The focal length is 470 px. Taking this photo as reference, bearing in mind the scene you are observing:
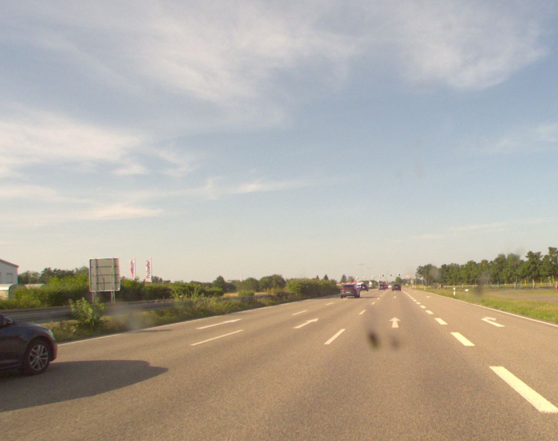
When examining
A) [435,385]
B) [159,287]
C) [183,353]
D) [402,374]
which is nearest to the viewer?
[435,385]

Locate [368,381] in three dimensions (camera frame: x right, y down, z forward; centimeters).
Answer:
(140, 246, 699)

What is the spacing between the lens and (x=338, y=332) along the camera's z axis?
14.6 m

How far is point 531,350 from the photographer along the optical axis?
9279 mm

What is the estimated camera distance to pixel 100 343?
46.1 ft

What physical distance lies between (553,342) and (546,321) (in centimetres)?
628

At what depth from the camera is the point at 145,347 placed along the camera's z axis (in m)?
12.6

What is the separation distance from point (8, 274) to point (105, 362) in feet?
240

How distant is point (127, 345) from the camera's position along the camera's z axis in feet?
43.6

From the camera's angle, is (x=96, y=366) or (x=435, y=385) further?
(x=96, y=366)

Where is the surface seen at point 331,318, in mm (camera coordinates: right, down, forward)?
(2461, 4355, 20895)

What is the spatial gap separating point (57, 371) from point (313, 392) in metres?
5.35

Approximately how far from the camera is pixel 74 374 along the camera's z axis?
9134 mm

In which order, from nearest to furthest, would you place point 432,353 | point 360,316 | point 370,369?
point 370,369 → point 432,353 → point 360,316

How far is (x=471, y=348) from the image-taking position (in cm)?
993

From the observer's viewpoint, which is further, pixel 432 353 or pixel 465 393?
pixel 432 353

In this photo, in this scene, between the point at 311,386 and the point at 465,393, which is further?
the point at 311,386

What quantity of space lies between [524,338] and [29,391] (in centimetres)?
1064

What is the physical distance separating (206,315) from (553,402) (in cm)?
2072

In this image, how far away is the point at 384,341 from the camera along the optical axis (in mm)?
11968

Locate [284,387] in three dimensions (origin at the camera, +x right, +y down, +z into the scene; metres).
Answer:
(0.11, 2.45, 6.92)

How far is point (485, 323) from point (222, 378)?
11.8m

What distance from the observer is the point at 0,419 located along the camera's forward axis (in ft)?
20.1
